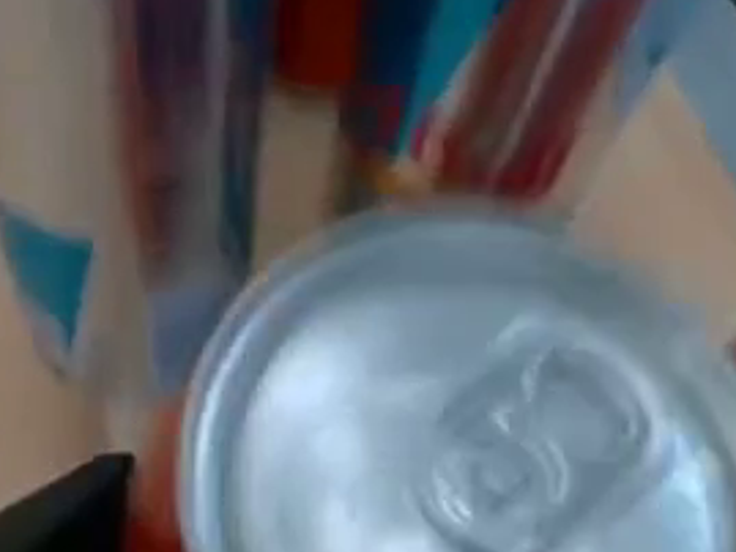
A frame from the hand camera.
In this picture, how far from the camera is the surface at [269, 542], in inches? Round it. about 3 inches
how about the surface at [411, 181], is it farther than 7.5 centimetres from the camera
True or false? true
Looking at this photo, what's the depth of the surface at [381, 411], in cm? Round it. about 8 centimetres
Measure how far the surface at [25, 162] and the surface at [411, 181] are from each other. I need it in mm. about 66 millimetres
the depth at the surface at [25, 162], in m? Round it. about 0.15 metres
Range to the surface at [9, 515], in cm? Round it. about 9 centimetres
